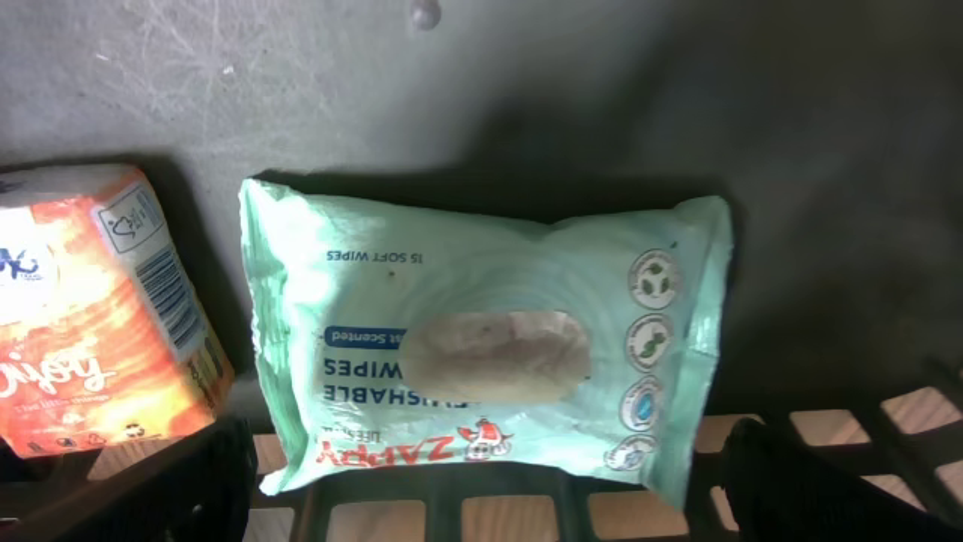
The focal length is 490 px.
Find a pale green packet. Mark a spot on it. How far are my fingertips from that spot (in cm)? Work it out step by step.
Where the fingertips would meet: at (480, 444), depth ≈ 9.5 cm
Pale green packet: at (363, 265), depth ≈ 11.0 cm
Forward = object depth - fingertip depth = 11.0 - 9.5 = 1.5 cm
Right of the fingertips ≈ -2.6 cm
Down from the fingertips ≈ -3.5 cm
Distance = sqrt(forward^2 + right^2 + down^2) = sqrt(1.5^2 + (-2.6)^2 + (-3.5)^2) = 4.6 cm
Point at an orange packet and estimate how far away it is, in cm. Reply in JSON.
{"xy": [118, 374], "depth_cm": 12.1}
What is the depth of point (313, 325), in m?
0.110
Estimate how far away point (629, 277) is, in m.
0.115
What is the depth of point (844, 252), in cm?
14.0
